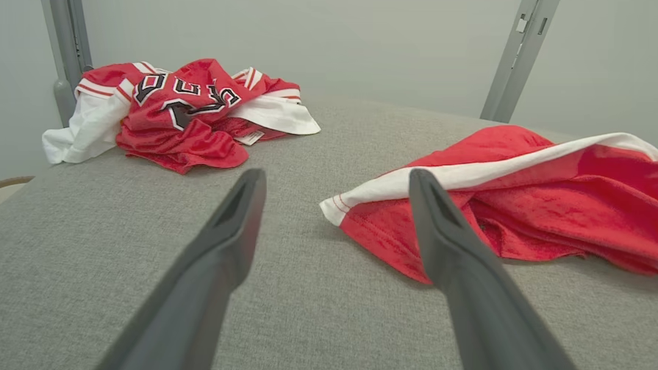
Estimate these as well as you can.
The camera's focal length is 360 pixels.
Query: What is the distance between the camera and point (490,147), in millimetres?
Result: 335
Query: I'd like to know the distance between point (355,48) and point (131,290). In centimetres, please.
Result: 70.4
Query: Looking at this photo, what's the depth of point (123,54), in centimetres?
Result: 84.8
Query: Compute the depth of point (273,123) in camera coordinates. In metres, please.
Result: 0.381
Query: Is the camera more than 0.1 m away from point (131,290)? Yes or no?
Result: yes
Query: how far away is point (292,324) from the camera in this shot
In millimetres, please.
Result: 232
